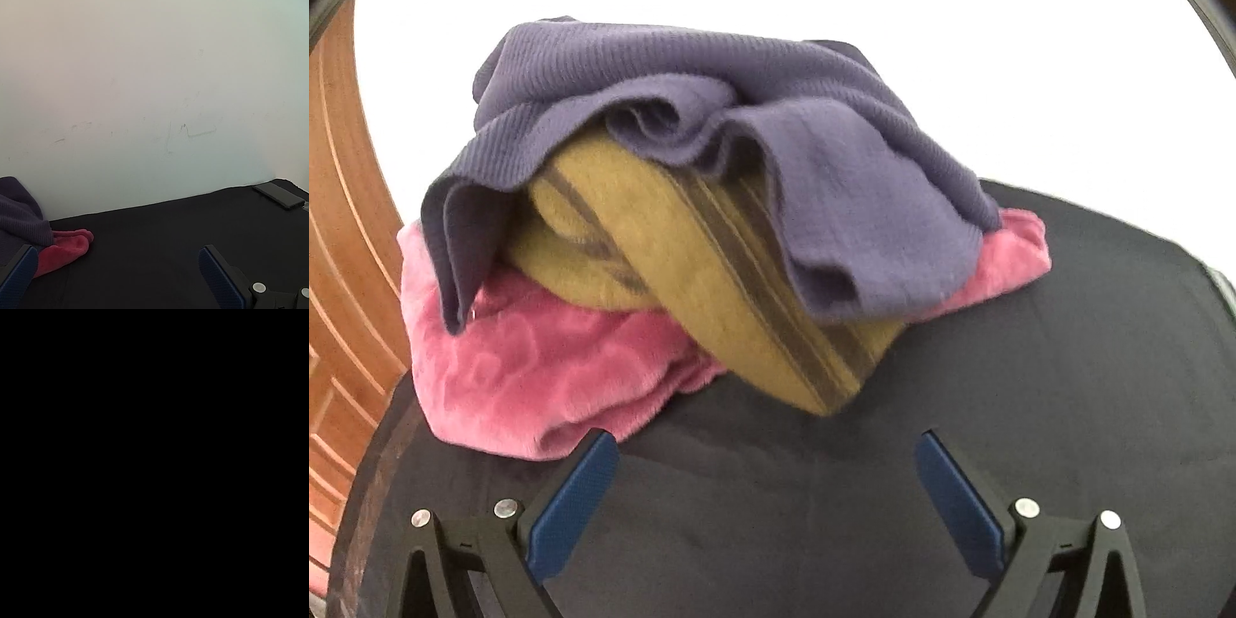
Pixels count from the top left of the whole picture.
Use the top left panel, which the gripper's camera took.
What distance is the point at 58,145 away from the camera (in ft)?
1.406

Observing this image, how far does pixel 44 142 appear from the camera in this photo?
419mm

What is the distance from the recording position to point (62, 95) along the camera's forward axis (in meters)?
0.416

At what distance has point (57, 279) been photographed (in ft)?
0.804

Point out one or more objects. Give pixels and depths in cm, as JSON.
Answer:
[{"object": "white wall", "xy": [115, 93], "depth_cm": 44.3}, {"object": "dark phone-like slab", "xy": [278, 196], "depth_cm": 43.8}]

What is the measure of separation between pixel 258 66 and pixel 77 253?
0.699 meters

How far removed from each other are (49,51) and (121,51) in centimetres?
18.0

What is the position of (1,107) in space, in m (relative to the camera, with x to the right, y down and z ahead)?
(-0.376, -0.141, 0.378)

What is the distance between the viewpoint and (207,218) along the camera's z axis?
1.329 feet

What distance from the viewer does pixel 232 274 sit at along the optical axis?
0.077 meters

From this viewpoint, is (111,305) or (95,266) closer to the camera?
(111,305)

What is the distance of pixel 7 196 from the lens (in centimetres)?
35.3

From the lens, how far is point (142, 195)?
0.487m

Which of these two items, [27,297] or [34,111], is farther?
[34,111]

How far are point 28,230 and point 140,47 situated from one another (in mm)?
480

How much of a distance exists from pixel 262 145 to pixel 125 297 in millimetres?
552

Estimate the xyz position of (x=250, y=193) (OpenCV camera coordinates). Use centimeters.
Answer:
(27.3, 9.7, 49.7)

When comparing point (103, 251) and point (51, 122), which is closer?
point (103, 251)
